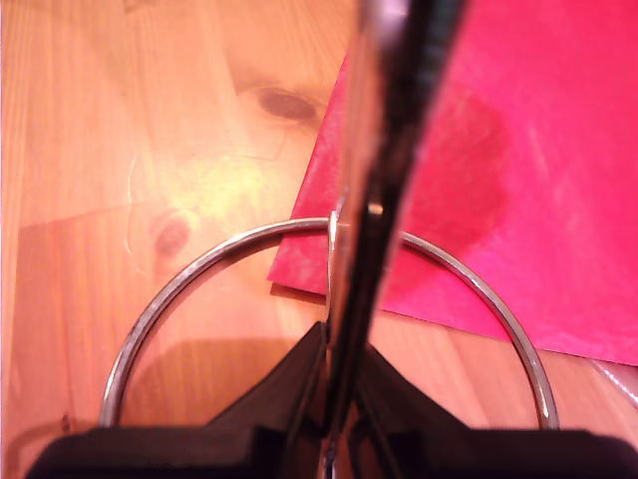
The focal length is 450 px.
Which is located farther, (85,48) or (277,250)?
(85,48)

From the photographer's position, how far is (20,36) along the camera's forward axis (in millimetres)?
235

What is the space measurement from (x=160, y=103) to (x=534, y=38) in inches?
7.53

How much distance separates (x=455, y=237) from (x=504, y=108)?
0.248 feet

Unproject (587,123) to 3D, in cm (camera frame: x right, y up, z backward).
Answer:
(11.7, 5.3, -20.2)

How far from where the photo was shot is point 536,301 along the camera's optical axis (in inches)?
6.21

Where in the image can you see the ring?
(178,288)

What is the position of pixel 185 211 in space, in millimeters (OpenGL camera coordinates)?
(-55, 12, -178)

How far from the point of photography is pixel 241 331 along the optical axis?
0.500 feet

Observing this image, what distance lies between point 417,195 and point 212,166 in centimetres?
8.6

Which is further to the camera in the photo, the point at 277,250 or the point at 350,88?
the point at 350,88

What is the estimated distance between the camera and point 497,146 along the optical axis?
0.636 feet

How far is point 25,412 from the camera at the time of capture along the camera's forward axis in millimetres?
137

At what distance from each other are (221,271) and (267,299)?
0.067 ft

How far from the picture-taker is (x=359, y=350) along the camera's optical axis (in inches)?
4.33

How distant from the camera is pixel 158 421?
13.7 cm

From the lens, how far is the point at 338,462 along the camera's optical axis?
0.13 m

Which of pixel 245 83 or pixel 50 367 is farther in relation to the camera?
pixel 245 83
